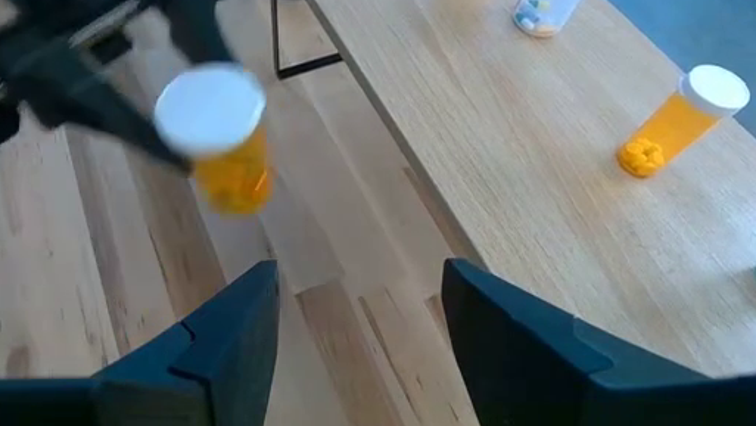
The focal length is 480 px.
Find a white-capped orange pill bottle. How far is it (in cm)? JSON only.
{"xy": [712, 95], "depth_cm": 21.2}
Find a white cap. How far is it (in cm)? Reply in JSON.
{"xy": [211, 102], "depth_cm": 21.1}
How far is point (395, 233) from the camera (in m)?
0.398
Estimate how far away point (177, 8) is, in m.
0.217
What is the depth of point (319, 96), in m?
0.468
